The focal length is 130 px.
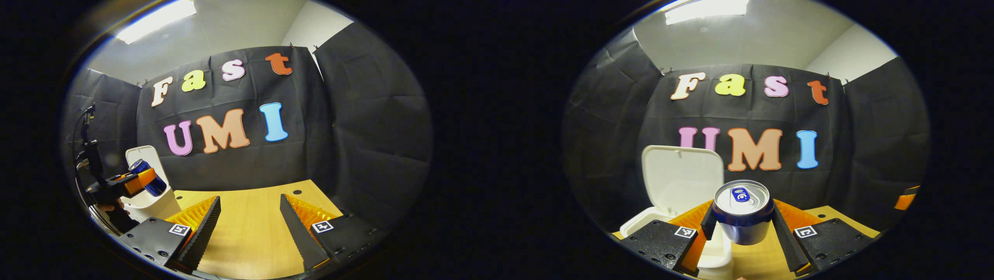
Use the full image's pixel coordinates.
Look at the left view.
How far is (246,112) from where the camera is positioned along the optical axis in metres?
0.792

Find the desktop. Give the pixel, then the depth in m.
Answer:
(248, 210), 0.596 m

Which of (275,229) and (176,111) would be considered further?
(176,111)

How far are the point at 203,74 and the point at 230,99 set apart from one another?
1.150 feet

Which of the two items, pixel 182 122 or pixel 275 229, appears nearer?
pixel 275 229

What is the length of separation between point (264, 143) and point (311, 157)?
0.347 metres

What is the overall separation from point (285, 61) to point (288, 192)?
41.21 inches

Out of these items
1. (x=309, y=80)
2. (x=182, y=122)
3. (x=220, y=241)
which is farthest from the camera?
(x=182, y=122)

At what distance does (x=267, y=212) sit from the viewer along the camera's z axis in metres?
0.548

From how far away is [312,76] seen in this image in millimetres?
677

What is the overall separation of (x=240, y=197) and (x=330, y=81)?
42.09 inches

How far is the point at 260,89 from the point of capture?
2.467ft

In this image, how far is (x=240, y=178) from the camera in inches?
34.21

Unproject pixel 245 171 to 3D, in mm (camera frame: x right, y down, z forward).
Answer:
(2, 142, 855)

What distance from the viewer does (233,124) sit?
815 millimetres

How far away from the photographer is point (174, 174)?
0.947 m

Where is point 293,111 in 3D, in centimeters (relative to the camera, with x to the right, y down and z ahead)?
(30.8, -30.0, 75.4)

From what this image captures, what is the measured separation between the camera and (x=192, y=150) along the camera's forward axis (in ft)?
2.903
